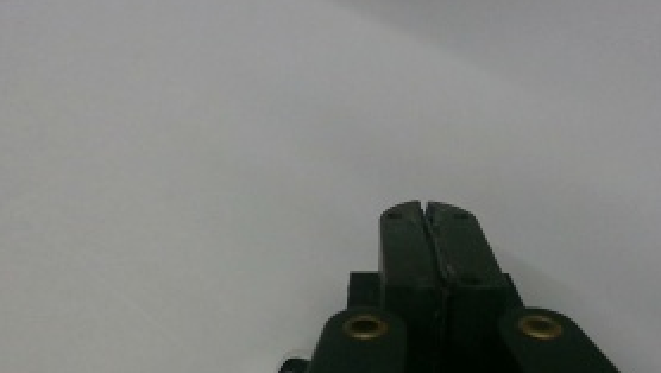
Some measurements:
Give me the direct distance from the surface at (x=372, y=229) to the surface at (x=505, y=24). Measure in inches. ~3.4 inches
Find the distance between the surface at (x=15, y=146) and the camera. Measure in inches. ~6.8 inches
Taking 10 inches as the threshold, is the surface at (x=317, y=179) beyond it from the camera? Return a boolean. false
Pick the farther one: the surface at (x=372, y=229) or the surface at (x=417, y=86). the surface at (x=417, y=86)
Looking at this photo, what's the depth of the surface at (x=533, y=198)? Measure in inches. ~5.4 inches
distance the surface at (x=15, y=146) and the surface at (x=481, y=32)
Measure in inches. ~6.1 inches
